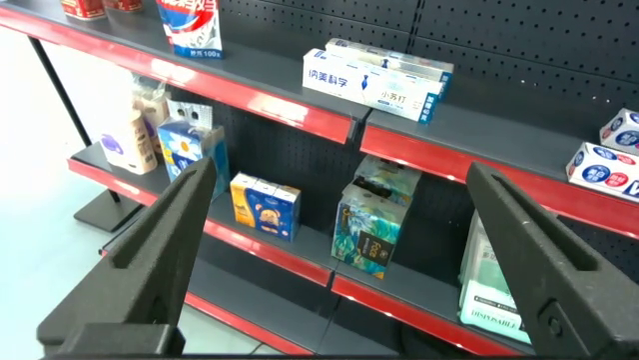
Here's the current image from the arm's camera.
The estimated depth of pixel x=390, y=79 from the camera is 50 centimetres.
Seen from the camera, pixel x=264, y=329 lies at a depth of 101 centimetres.
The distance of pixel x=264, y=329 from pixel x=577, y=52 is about 102 centimetres.
